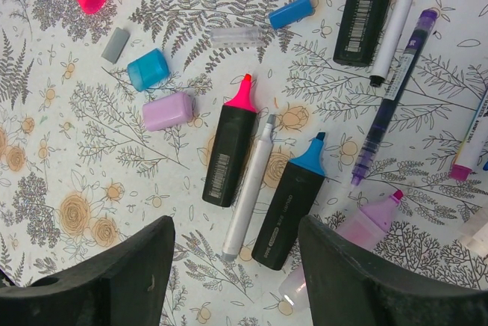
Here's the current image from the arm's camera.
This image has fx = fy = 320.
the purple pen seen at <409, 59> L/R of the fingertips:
right
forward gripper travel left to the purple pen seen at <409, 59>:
10.6 centimeters
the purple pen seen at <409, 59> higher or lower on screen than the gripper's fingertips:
higher
